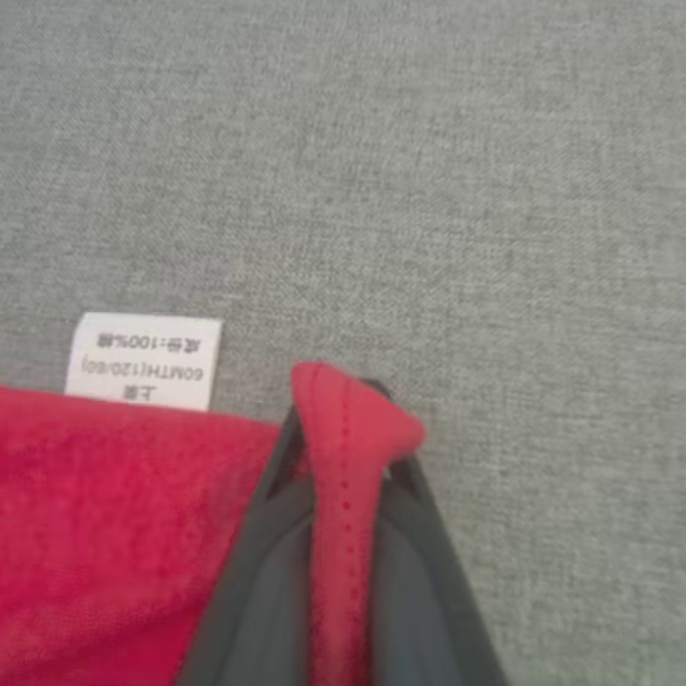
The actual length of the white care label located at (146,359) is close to 3 centimeters.
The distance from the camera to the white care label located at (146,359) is 11 centimeters.
